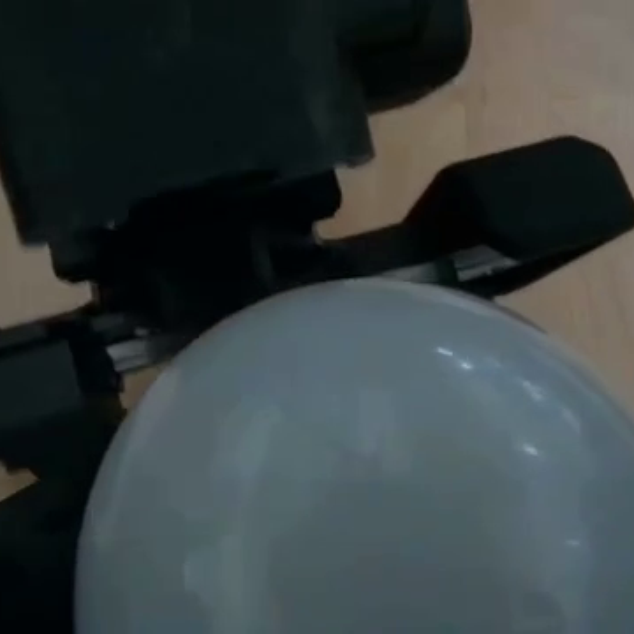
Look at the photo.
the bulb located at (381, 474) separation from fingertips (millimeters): 53
